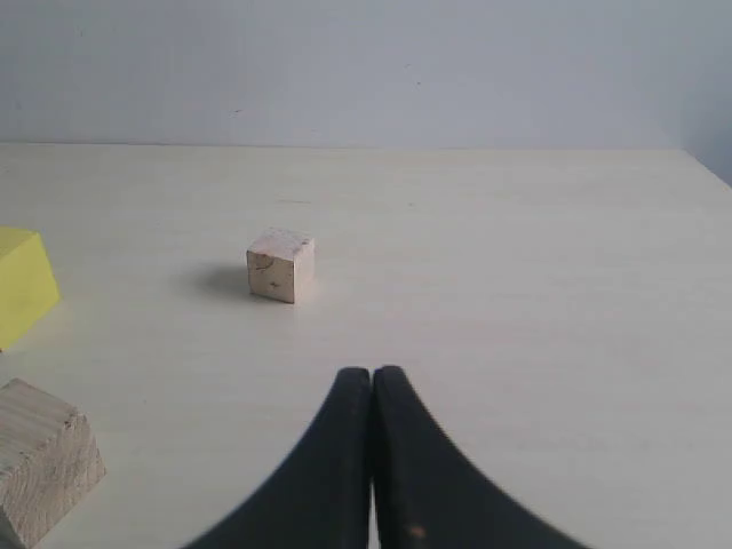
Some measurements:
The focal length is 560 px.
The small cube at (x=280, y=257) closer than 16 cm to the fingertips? No.
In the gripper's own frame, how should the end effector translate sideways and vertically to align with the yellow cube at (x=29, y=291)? Left: 23.5 cm, then down: 9.2 cm.
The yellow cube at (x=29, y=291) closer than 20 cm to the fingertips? No.
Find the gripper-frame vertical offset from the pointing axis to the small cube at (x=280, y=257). Down: 7.6 cm.
